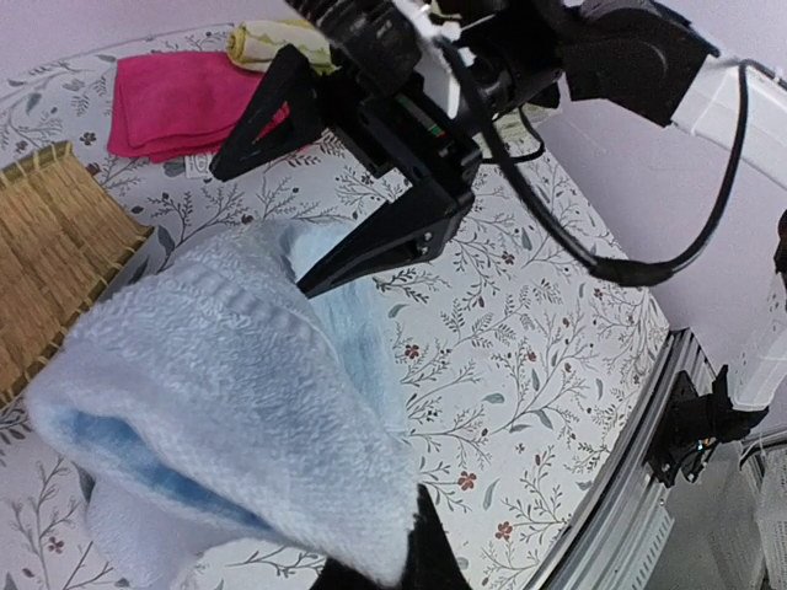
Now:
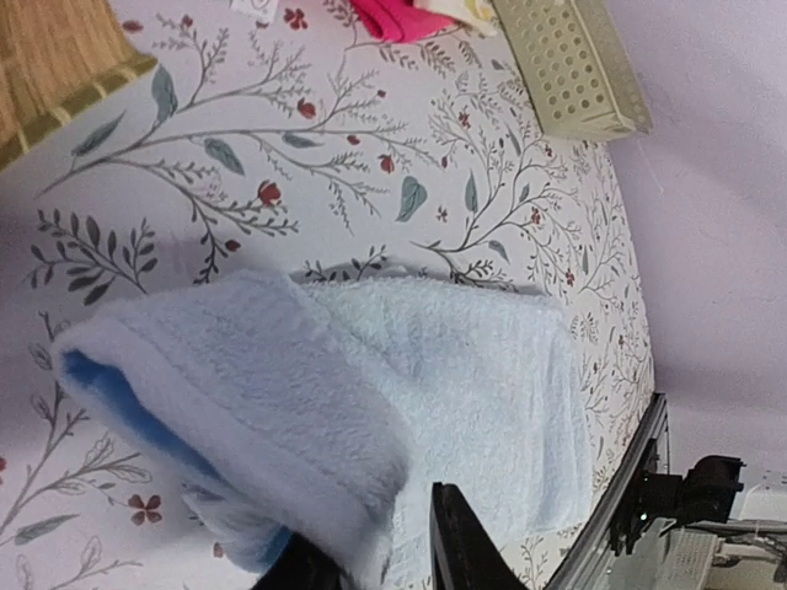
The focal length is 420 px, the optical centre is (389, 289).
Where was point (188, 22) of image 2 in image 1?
[166, 196]
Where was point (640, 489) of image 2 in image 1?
[673, 420]
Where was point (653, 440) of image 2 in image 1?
[683, 372]
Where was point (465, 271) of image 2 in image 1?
[390, 281]
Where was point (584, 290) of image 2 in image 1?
[531, 263]
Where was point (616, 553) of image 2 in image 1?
[667, 484]
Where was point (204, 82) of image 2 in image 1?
[185, 227]
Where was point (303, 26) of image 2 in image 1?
hidden
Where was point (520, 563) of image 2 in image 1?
[526, 495]
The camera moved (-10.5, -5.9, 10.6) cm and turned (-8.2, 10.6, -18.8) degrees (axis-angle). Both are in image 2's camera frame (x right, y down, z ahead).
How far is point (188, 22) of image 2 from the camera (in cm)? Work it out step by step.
Match in image 1: (166, 196)
Lens distortion: too large to triangulate
Depth ~ 15.5 cm
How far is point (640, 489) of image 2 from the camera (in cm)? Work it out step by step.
Match in image 1: (673, 420)
Lens distortion: too large to triangulate
Depth ~ 45.0 cm
